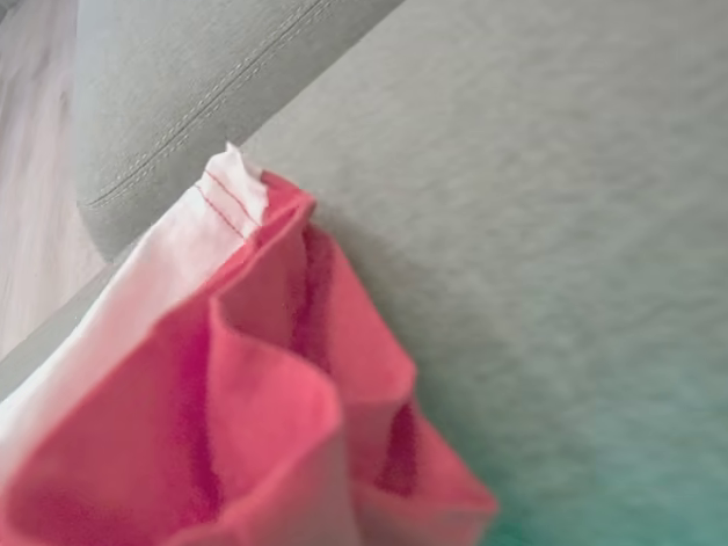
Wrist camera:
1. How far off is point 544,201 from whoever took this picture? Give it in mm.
Its depth is about 123 millimeters.
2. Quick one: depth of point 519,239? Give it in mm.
Roughly 121 millimeters from the viewpoint.
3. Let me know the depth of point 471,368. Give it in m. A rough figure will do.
About 0.11 meters from the camera.
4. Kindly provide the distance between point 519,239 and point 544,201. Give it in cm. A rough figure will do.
approx 1 centimeter
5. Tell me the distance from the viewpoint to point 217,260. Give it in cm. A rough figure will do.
I'd estimate 14 centimeters.
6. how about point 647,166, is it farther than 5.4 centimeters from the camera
Yes
